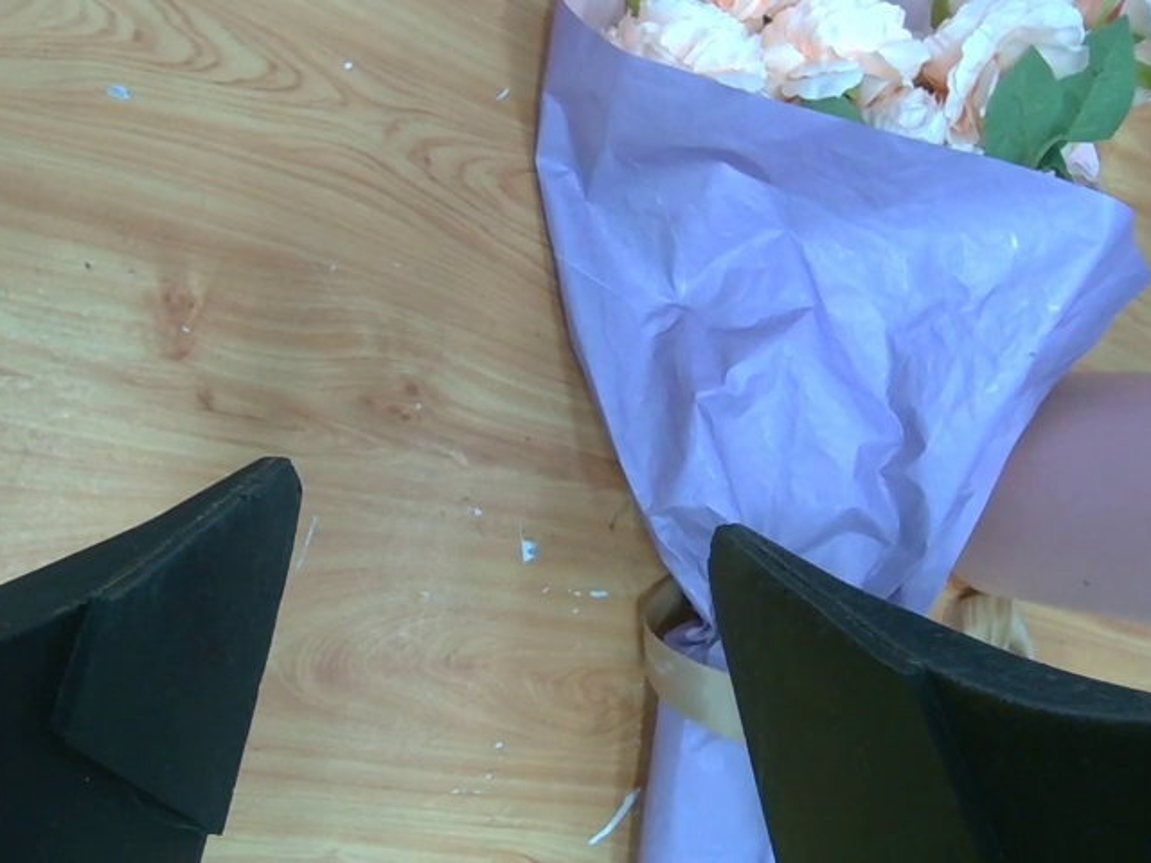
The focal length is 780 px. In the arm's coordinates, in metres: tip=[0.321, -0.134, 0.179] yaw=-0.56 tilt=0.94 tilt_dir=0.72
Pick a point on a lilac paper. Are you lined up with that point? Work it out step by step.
Lilac paper: pixel (844, 286)
Going straight down, the gripper lands at: (337, 488)
Offset right in the image ≈ 0.190 m
Offset up in the image ≈ 0.085 m
Image right, in the arm's axes = (cos(yaw), sin(yaw)) = (cos(-0.56), sin(-0.56)) = (0.847, -0.531)
Image up, in the arm's axes = (-sin(yaw), cos(yaw)) = (0.531, 0.847)
Move = offset right · image right + offset up · image up = 0.190 · (0.847, -0.531) + 0.085 · (0.531, 0.847) = (0.206, -0.029) m
Target = tip + move = (0.321, -0.134) + (0.206, -0.029) = (0.527, -0.163) m
Length of the move = √(0.206² + (-0.029)²) = 0.208 m
Lined up (within 0.02 m)? 0.208 ≥ 0.02, so no
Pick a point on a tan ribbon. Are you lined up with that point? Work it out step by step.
Tan ribbon: pixel (691, 684)
Going straight down, the gripper lands at: (337, 488)
Offset right in the image ≈ 0.140 m
Offset up in the image ≈ -0.079 m
Image right, in the arm's axes = (cos(yaw), sin(yaw)) = (cos(-0.56), sin(-0.56)) = (0.847, -0.531)
Image up, in the arm's axes = (-sin(yaw), cos(yaw)) = (0.531, 0.847)
Move = offset right · image right + offset up · image up = 0.140 · (0.847, -0.531) + (-0.079) · (0.531, 0.847) = (0.077, -0.141) m
Target = tip + move = (0.321, -0.134) + (0.077, -0.141) = (0.398, -0.275) m
Length of the move = √(0.077² + (-0.141)²) = 0.161 m
Lined up (within 0.02 m)? 0.161 ≥ 0.02, so no
